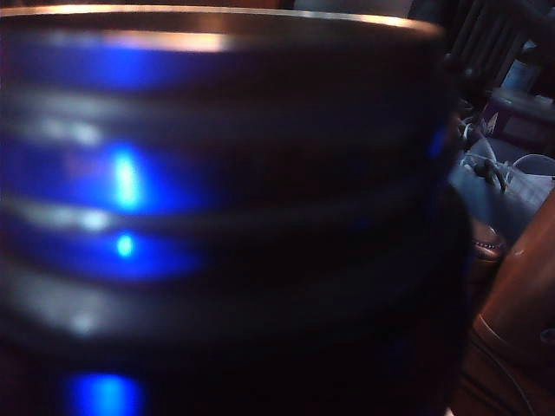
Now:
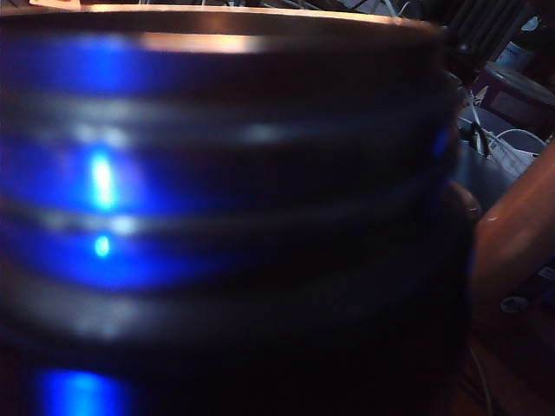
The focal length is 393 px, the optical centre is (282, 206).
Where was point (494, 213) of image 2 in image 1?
[520, 247]
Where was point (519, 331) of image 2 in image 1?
out of view
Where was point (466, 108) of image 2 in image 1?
[479, 142]
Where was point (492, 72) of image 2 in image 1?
[499, 99]
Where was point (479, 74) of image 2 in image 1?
[487, 101]
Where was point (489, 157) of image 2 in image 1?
[507, 190]
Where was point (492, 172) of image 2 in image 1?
[514, 206]
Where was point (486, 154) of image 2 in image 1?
[504, 188]
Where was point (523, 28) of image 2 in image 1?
[525, 46]
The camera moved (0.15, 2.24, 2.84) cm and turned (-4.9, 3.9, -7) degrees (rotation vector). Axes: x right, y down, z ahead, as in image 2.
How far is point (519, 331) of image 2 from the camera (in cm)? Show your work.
In image 1: out of view, so can't triangulate
Depth by eye ≈ 34.6 cm
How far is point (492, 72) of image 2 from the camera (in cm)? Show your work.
In image 1: (499, 99)
Lens distortion: small
With the camera's turn undone = (499, 99) rotated by (4.9, -3.9, 7) degrees = (483, 92)
Shift in y = 92 - 72 = 20 px
Pixels from centre = 92 - 206 = -114 px
Depth = (focal length × move down - pixels from centre × move ahead) / shift = (393 × 2.24 - (-114) × 2.84) / 20 = (880.32 - (-323.76)) / 20 = 1204.08 / 20 = 60.2 cm
